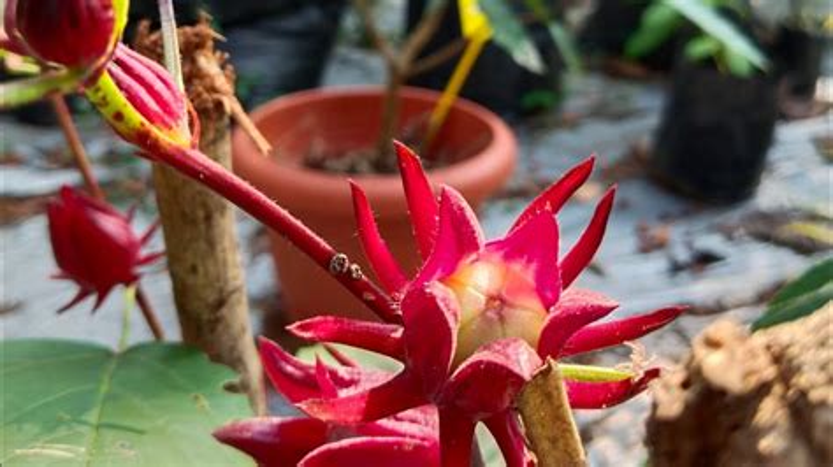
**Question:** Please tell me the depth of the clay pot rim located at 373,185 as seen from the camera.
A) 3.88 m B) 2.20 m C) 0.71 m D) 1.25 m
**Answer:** D

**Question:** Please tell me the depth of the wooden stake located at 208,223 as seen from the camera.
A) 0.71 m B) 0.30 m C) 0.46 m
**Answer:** A

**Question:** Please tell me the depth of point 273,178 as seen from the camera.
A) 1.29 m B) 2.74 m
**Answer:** A

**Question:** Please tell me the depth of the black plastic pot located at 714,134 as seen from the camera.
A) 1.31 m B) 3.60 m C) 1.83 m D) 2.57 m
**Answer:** C

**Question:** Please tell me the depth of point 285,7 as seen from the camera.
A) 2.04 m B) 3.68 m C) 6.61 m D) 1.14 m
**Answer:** A

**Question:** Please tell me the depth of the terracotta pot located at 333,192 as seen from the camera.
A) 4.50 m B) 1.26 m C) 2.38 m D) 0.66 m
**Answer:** B

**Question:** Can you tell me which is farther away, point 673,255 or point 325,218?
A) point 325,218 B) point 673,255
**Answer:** B

